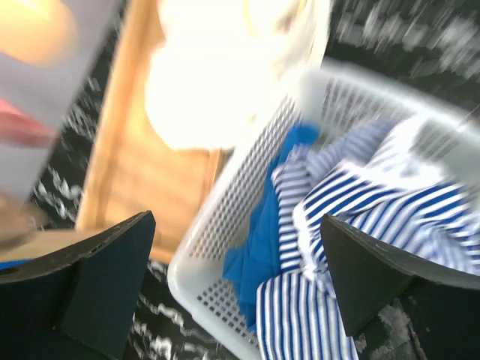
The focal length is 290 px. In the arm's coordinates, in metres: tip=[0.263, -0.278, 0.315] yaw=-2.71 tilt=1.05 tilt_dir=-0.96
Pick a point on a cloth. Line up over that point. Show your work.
Cloth: at (250, 264)
Where the gripper would land: (285, 226)
Gap right in the picture ≈ -0.043 m
Gap up in the picture ≈ -0.045 m
Picture right, in the arm's axes = (cos(yaw), sin(yaw)) = (cos(-2.71), sin(-2.71)) = (-0.908, -0.418)
Picture up, in the arm's axes = (-sin(yaw), cos(yaw)) = (0.418, -0.908)
Move = gap right * picture right + gap up * picture up = -0.043 * (-0.908, -0.418) + (-0.045) * (0.418, -0.908) = (0.020, 0.059) m
New position = tip + move = (0.263, -0.278) + (0.020, 0.059) = (0.283, -0.219) m
Length of the move = sqrt(0.020^2 + 0.059^2) = 0.062 m
Lined up before moving (within 0.02 m)? 0.062 >= 0.02, so no
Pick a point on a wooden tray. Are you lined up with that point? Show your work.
Wooden tray: at (136, 175)
Where the gripper would land: (285, 226)
Gap right in the picture ≈ -0.286 m
Gap up in the picture ≈ 0.087 m
Picture right, in the arm's axes = (cos(yaw), sin(yaw)) = (cos(-2.71), sin(-2.71)) = (-0.908, -0.418)
Picture up, in the arm's axes = (-sin(yaw), cos(yaw)) = (0.418, -0.908)
Move = gap right * picture right + gap up * picture up = -0.286 * (-0.908, -0.418) + 0.087 * (0.418, -0.908) = (0.296, 0.041) m
New position = tip + move = (0.263, -0.278) + (0.296, 0.041) = (0.559, -0.237) m
Length of the move = sqrt(0.296^2 + 0.041^2) = 0.299 m
Lined up (within 0.02 m)? 0.299 >= 0.02, so no
